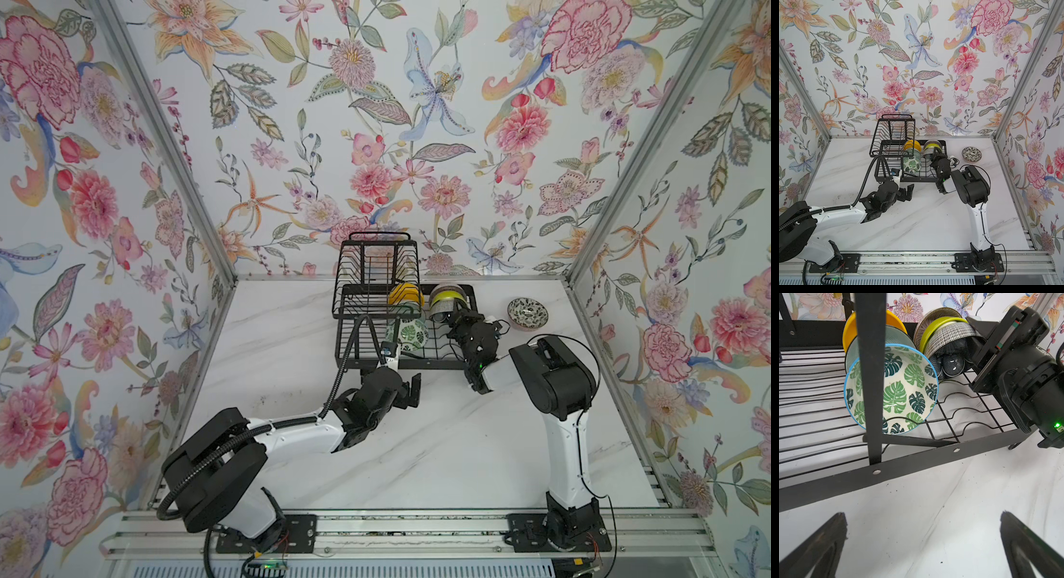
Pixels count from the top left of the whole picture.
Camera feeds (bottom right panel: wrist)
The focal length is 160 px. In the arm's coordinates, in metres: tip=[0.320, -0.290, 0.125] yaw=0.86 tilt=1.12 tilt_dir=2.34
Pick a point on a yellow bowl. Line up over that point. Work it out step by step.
Yellow bowl: pixel (848, 330)
Where the gripper would land: (905, 542)
Error right in the picture ≈ -0.110 m
Error up in the picture ≈ 0.251 m
Picture right, in the arm's axes = (cos(yaw), sin(yaw)) = (cos(0.86), sin(0.86)) = (0.652, 0.758)
Picture up, in the arm's axes = (-sin(yaw), cos(yaw)) = (-0.758, 0.652)
Move = error right × picture right + error up × picture up = -0.110 × (0.652, 0.758) + 0.251 × (-0.758, 0.652) = (-0.262, 0.080) m
Goal = tip + move = (0.320, -0.290) + (-0.262, 0.080) = (0.058, -0.210) m
Distance to move = √((-0.262)² + 0.080²) = 0.274 m
Lined up before the move (within 0.02 m)? 0.274 ≥ 0.02, so no
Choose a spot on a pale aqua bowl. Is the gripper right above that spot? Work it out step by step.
Pale aqua bowl: pixel (851, 350)
Where the gripper would land: (905, 542)
Error right in the picture ≈ -0.091 m
Error up in the picture ≈ 0.195 m
Picture right, in the arm's axes = (cos(yaw), sin(yaw)) = (cos(0.86), sin(0.86)) = (0.652, 0.758)
Picture up, in the arm's axes = (-sin(yaw), cos(yaw)) = (-0.758, 0.652)
Move = error right × picture right + error up × picture up = -0.091 × (0.652, 0.758) + 0.195 × (-0.758, 0.652) = (-0.207, 0.058) m
Goal = tip + move = (0.320, -0.290) + (-0.207, 0.058) = (0.113, -0.232) m
Distance to move = √((-0.207)² + 0.058²) = 0.215 m
Lined up (within 0.02 m)? 0.215 ≥ 0.02, so no
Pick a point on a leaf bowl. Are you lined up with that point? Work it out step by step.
Leaf bowl: pixel (895, 392)
Where the gripper would land: (905, 542)
Error right in the picture ≈ -0.031 m
Error up in the picture ≈ 0.186 m
Picture right, in the arm's axes = (cos(yaw), sin(yaw)) = (cos(0.86), sin(0.86)) = (0.652, 0.758)
Picture up, in the arm's axes = (-sin(yaw), cos(yaw)) = (-0.758, 0.652)
Move = error right × picture right + error up × picture up = -0.031 × (0.652, 0.758) + 0.186 × (-0.758, 0.652) = (-0.161, 0.098) m
Goal = tip + move = (0.320, -0.290) + (-0.161, 0.098) = (0.159, -0.192) m
Distance to move = √((-0.161)² + 0.098²) = 0.188 m
Lined up (within 0.02 m)? 0.188 ≥ 0.02, so no
